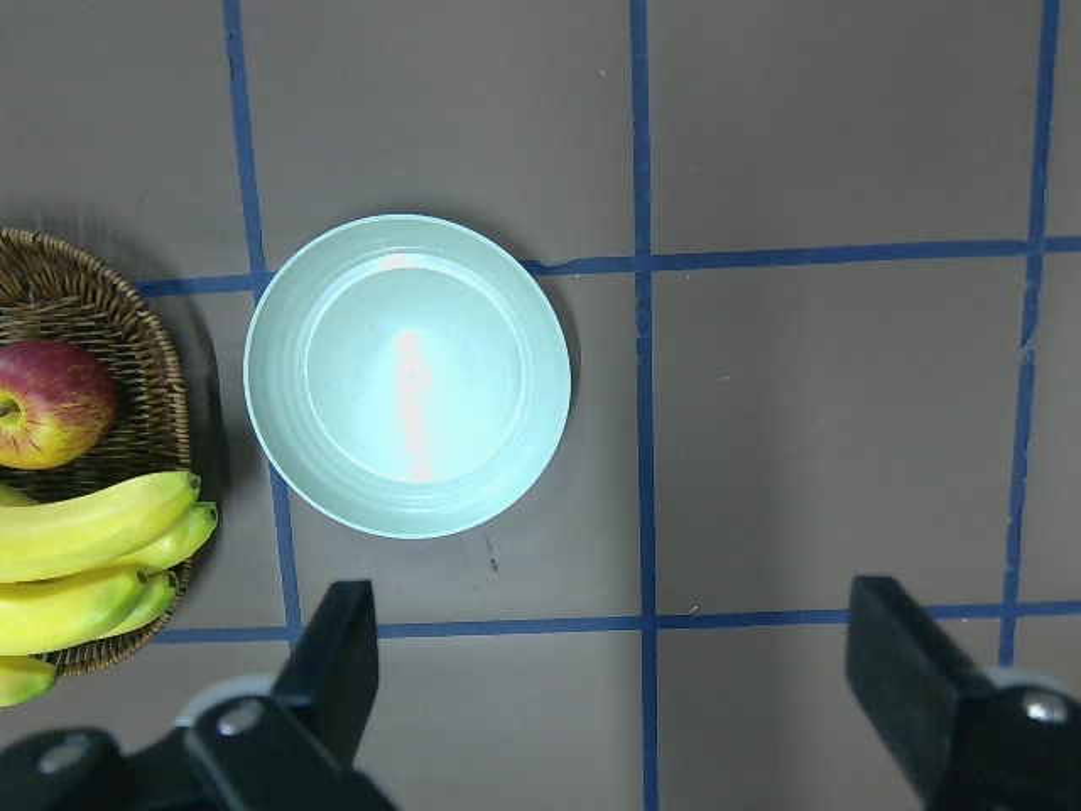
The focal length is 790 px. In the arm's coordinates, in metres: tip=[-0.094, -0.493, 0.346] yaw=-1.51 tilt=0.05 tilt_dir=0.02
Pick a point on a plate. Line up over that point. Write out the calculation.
Plate: at (407, 367)
Spot straight below the gripper: (584, 380)
Error right in the picture ≈ -0.110 m
Error up in the picture ≈ 0.011 m
Picture right, in the arm's axes = (cos(yaw), sin(yaw)) = (cos(-1.51), sin(-1.51)) = (0.061, -0.998)
Picture up, in the arm's axes = (-sin(yaw), cos(yaw)) = (0.998, 0.061)
Move = error right × picture right + error up × picture up = -0.110 × (0.061, -0.998) + 0.011 × (0.998, 0.061) = (0.004, 0.110) m
Target = tip + move = (-0.094, -0.493) + (0.004, 0.110) = (-0.090, -0.383) m
Distance to move = √(0.004² + 0.110²) = 0.110 m
Lined up already (within 0.02 m)? 0.110 ≥ 0.02, so no
